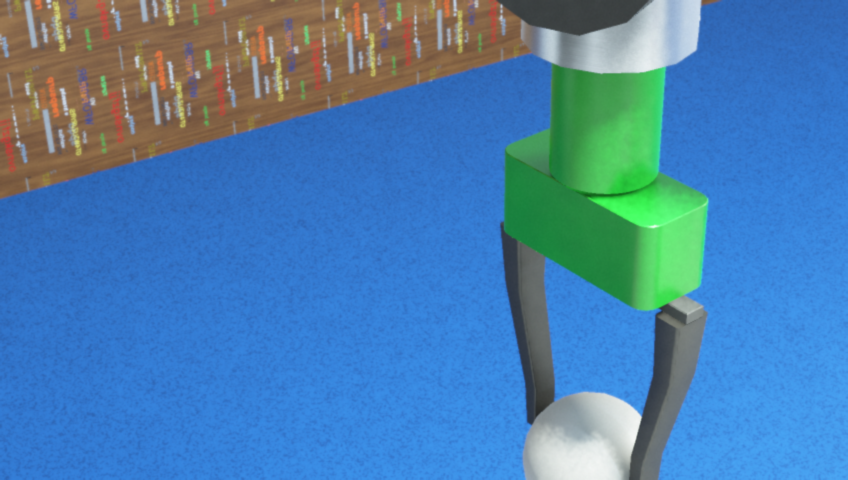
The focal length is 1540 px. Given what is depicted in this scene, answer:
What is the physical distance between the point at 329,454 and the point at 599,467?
1829 millimetres

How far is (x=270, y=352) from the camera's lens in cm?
279.1

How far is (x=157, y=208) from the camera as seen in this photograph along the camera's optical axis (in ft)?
10.70

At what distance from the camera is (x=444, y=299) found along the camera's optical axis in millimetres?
2929

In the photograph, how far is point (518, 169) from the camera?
2.298 ft

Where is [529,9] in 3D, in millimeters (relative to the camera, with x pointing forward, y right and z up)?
(604, 41, 90)

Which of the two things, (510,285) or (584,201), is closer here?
(584,201)

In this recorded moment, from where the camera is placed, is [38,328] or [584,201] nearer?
[584,201]

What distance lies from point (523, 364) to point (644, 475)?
8.6 centimetres

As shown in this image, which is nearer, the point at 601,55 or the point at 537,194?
the point at 601,55

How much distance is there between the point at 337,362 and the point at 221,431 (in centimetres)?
27.0

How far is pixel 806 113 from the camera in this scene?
357.7cm

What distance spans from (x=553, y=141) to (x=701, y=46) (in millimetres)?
3348

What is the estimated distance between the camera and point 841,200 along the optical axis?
322.1 centimetres

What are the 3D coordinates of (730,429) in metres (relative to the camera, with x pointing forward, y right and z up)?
(2.565, 0.511, -0.316)

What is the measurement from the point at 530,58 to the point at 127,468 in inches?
69.69

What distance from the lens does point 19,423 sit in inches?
103.38

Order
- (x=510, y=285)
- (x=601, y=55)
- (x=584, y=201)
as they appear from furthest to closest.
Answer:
1. (x=510, y=285)
2. (x=584, y=201)
3. (x=601, y=55)

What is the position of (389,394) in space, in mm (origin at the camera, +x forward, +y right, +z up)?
(2672, -60, -268)

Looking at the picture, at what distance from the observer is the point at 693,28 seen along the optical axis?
2.067ft

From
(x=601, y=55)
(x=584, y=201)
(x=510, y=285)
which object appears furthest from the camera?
(x=510, y=285)

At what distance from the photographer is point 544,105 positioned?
3.65 metres

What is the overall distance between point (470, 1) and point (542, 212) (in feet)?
10.17
